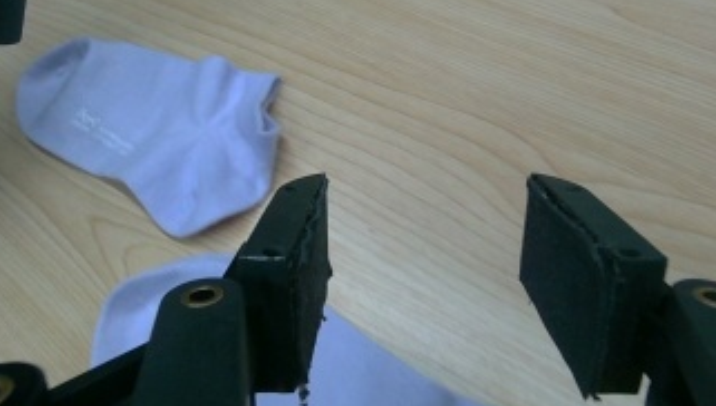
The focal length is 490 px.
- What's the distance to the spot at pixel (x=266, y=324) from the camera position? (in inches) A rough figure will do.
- 3in
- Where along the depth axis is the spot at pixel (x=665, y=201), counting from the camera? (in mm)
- 178mm
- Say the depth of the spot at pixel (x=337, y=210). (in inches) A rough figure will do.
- 8in
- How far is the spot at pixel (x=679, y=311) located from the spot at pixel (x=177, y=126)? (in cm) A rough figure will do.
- 23cm
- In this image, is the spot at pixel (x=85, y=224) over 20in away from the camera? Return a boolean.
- False
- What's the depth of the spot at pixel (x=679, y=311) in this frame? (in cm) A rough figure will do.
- 6cm
